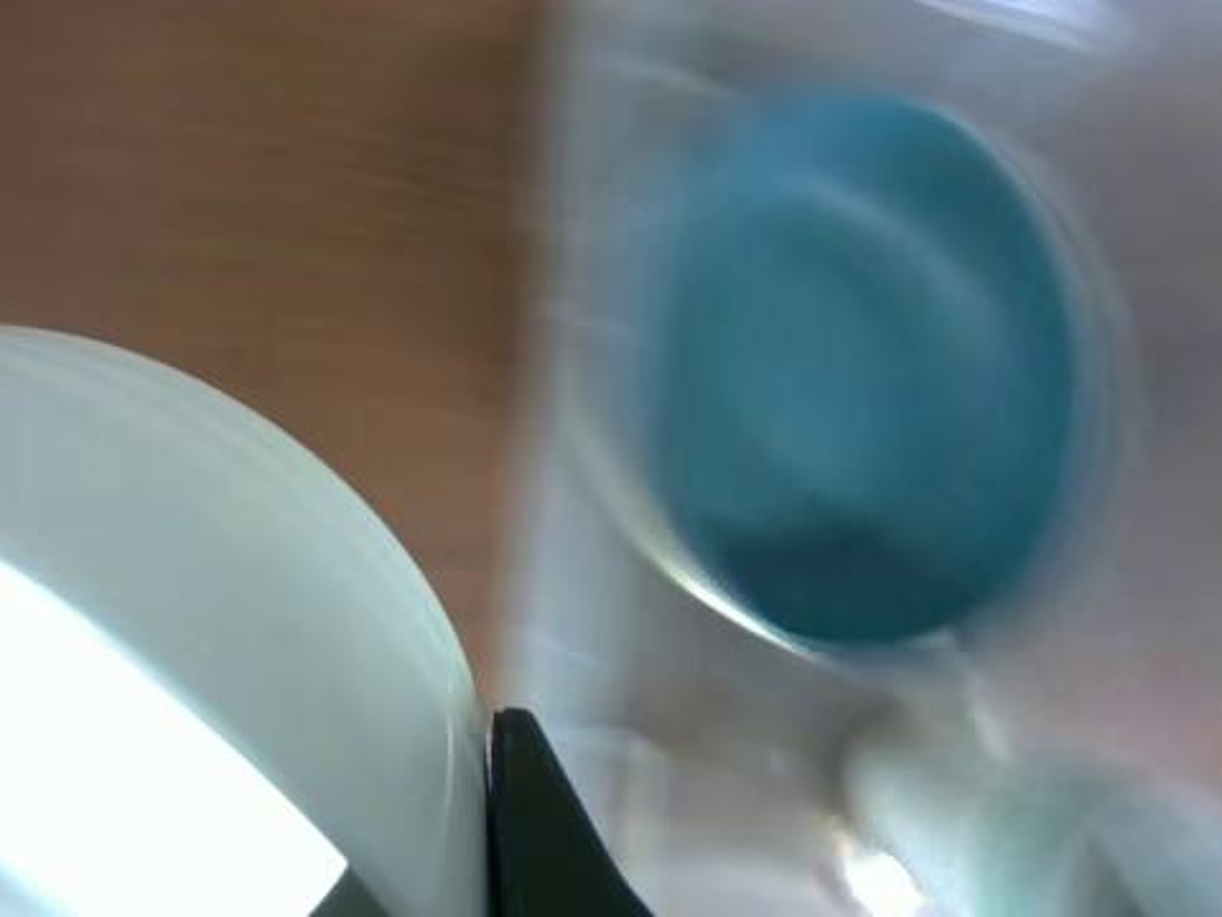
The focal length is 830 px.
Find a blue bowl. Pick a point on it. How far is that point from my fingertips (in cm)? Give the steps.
Where the fingertips would meet: pixel (481, 753), depth: about 9.5 cm
Blue bowl: pixel (861, 390), depth: about 33.7 cm
Forward = object depth - fingertip depth = 33.7 - 9.5 = 24.2 cm
Right of the fingertips: about 15.3 cm
Down from the fingertips: about -6.2 cm
Distance = sqrt(forward^2 + right^2 + down^2) = sqrt(24.2^2 + 15.3^2 + (-6.2)^2) = 29.3 cm
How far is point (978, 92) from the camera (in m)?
0.388
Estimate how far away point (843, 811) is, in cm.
36.6
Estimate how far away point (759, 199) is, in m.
0.335
